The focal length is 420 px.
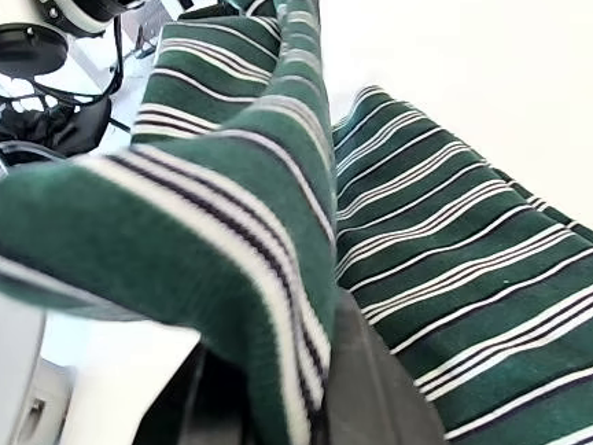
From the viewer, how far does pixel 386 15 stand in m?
0.380

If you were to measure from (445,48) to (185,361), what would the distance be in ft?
0.994

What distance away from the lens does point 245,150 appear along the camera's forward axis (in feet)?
0.211

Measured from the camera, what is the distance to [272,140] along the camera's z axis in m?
0.070

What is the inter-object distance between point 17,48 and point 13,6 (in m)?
0.027

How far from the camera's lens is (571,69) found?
0.230 metres

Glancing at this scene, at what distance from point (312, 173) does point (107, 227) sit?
0.035 meters

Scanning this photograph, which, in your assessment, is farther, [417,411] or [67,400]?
[67,400]

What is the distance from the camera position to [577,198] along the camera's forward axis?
16.3 centimetres

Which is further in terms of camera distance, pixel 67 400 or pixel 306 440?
pixel 67 400

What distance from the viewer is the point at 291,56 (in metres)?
0.112

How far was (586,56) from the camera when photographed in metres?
0.232

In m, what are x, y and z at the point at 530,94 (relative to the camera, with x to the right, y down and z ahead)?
(0.128, -0.070, 0.229)

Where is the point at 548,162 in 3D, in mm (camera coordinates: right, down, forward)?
(113, -27, 186)

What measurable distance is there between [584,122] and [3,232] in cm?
23.3

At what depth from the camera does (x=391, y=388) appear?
6.0 centimetres

